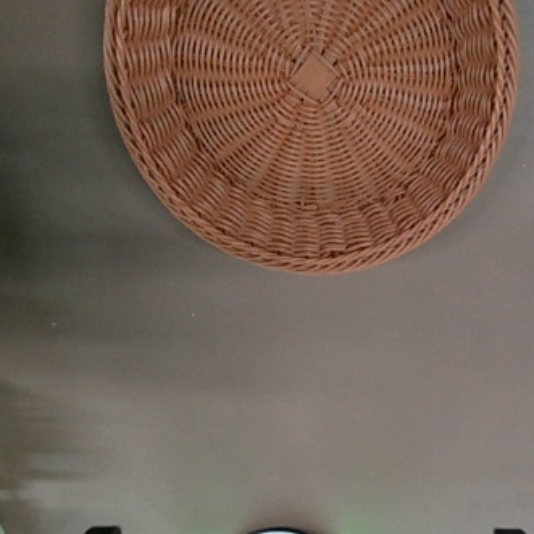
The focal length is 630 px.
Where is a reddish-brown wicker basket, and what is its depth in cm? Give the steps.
Location: (313, 94)
Edge pixels: (113, 107), (512, 107)
Apparent size = 512 - 113 = 399 px
True size ≈ 28.9 cm
Distance = focal length * true size / apparent size = 630 * 28.9 / 399 = 45.6 cm
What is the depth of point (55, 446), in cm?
67.1
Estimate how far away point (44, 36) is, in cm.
47.7
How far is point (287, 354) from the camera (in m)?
0.617
